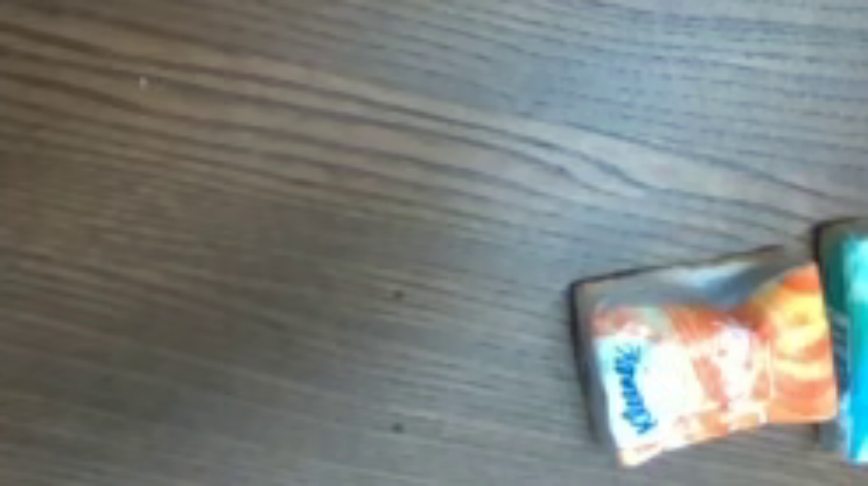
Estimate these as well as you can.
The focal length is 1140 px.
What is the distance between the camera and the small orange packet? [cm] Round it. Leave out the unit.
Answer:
34
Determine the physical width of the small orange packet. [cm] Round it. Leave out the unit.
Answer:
7
